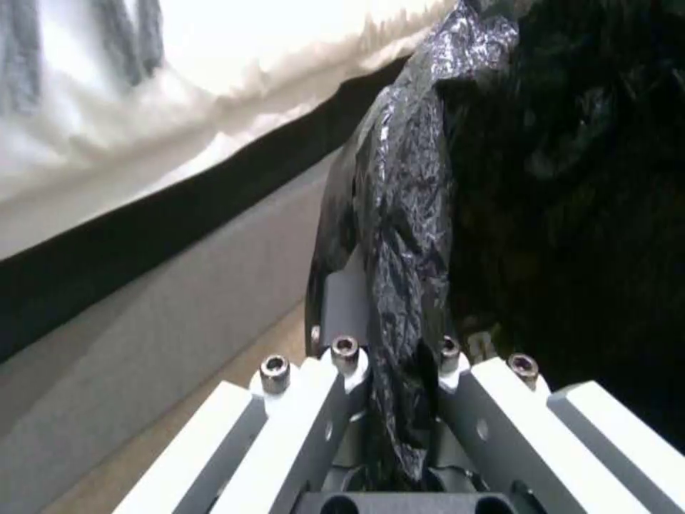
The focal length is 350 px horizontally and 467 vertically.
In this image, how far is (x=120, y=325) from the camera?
39.2 centimetres

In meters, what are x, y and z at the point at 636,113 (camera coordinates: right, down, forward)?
(0.134, -0.050, 0.159)

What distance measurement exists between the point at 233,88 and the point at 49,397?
0.304 meters

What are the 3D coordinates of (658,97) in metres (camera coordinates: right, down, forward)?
(0.138, -0.053, 0.153)

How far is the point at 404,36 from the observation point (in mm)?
767

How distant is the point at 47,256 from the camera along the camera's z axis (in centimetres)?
29.7

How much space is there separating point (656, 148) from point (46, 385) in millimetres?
503

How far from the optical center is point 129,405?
1.424 feet

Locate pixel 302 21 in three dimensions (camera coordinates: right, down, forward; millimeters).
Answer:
(-52, -227, 443)

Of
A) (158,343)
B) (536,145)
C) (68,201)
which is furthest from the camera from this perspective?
(158,343)

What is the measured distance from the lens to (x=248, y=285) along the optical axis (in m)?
0.543

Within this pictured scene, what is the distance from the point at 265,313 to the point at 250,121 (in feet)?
0.853

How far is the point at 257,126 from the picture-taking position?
1.435 feet

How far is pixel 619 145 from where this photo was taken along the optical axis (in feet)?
0.552

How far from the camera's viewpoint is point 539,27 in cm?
13.8

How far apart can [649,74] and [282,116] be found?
1.321 feet

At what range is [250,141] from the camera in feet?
1.439

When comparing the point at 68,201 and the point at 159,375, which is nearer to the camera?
the point at 68,201

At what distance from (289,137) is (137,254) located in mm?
265

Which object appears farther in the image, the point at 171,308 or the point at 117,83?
the point at 171,308

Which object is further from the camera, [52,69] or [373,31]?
[373,31]

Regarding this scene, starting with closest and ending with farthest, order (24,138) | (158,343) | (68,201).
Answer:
(24,138) → (68,201) → (158,343)

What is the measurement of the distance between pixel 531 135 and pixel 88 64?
28.3 centimetres
